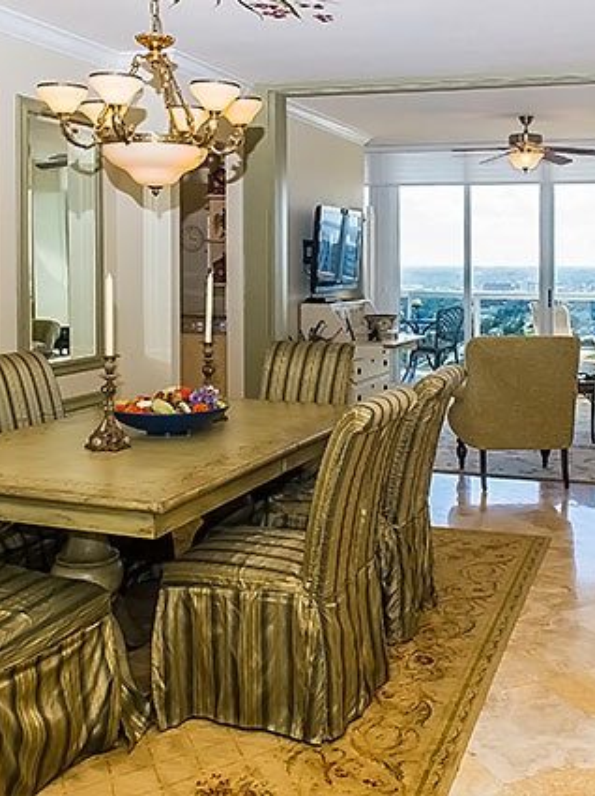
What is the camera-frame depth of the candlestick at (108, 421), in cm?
336.4
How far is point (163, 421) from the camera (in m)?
3.588
